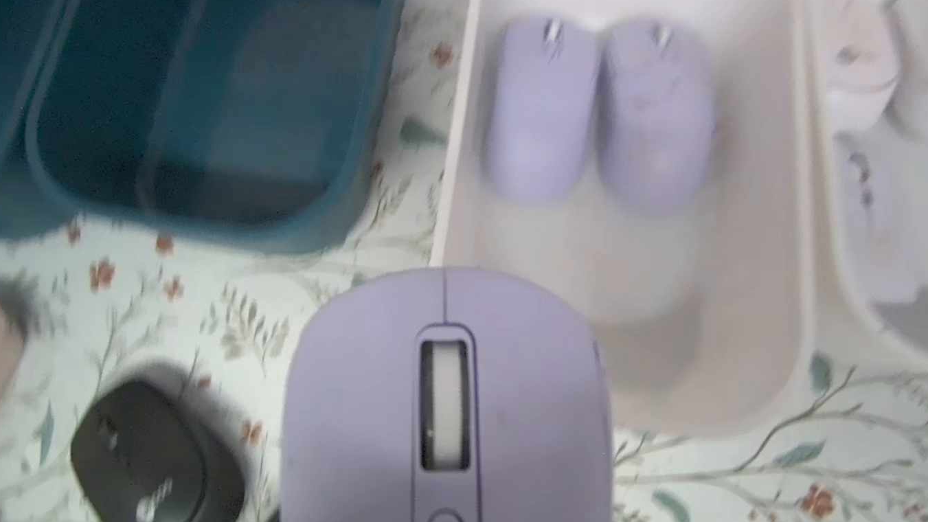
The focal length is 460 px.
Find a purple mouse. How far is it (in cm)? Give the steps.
Location: (656, 110)
Edges: (650, 213), (664, 22)
Span in pixels = √((664 - 650)² + (213 - 22)²) = 192 px
Real span ≈ 11.2 cm
Depth = focal length × real span / span in pixels = 460 × 11.2 / 192 = 26.8 cm
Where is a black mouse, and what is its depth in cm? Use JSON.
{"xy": [161, 482], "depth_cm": 22.2}
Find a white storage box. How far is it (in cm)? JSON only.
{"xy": [693, 287], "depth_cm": 26.6}
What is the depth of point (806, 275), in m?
0.20
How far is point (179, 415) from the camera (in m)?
0.24
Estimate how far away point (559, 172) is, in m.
0.26
